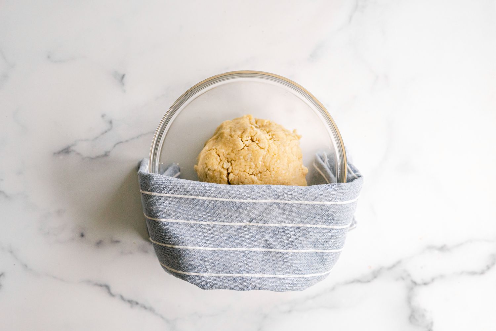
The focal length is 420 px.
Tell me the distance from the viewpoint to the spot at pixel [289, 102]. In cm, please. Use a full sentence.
From the viewpoint of this photo, the spot at pixel [289, 102] is 50.7 centimeters away.
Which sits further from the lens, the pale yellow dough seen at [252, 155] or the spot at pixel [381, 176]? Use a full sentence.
Measured from the camera, the farther of the spot at pixel [381, 176] and the pale yellow dough seen at [252, 155] is the spot at pixel [381, 176].
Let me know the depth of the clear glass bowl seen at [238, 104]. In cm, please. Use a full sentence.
The range from the camera to the clear glass bowl seen at [238, 104] is 50.3 centimeters.
